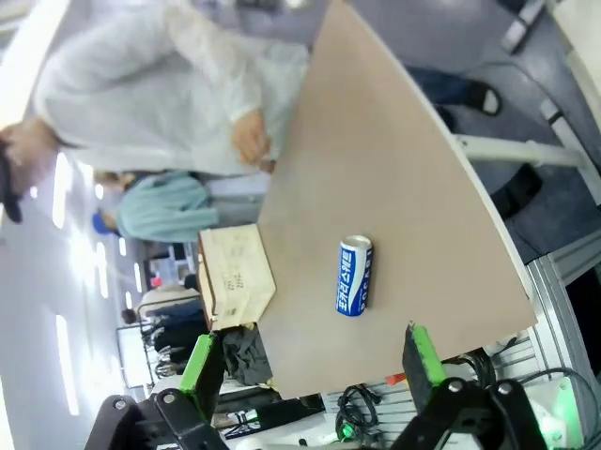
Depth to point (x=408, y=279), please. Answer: Around 0.488 metres.
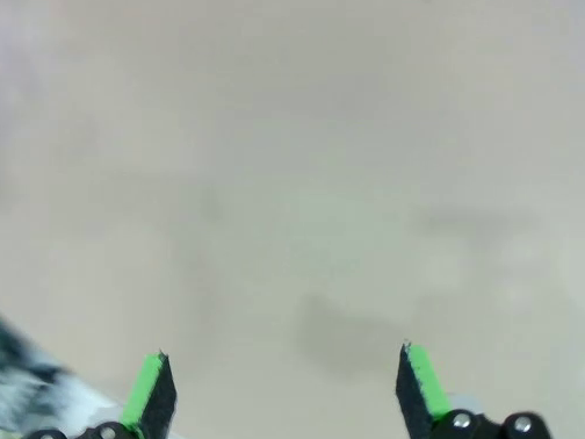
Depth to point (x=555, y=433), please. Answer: Around 0.262 metres.
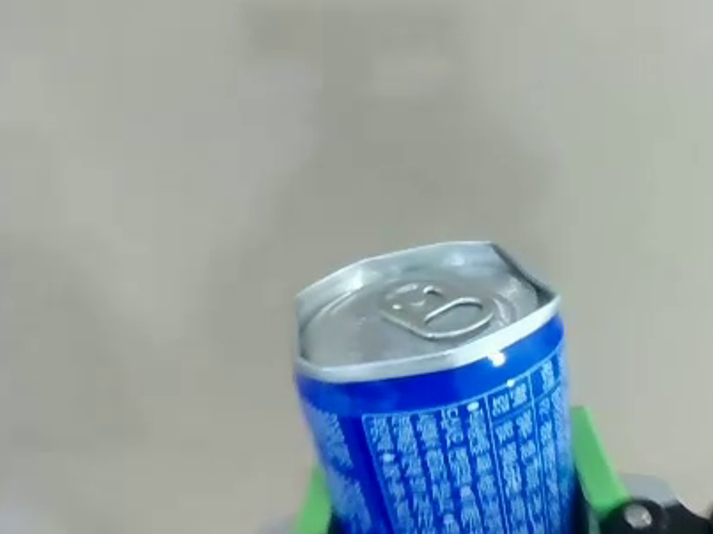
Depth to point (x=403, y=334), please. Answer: Around 0.110 metres.
